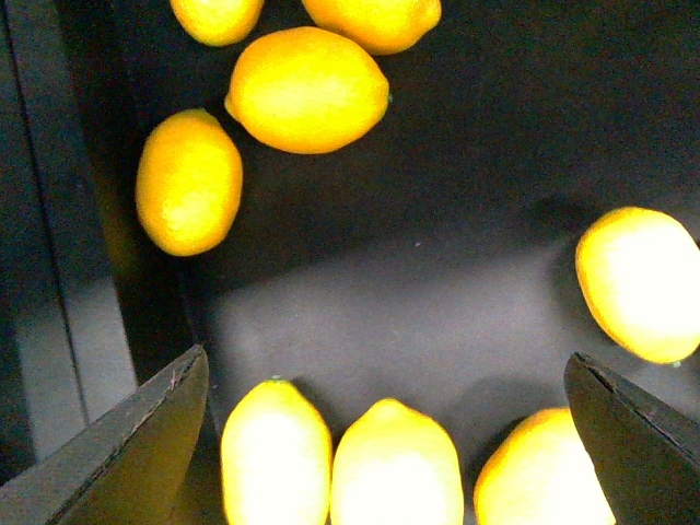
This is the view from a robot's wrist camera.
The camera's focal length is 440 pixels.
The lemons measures 8.5 centimeters across.
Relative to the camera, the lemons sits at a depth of 22.2 centimeters.
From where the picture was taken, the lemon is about 19.0 centimeters away.
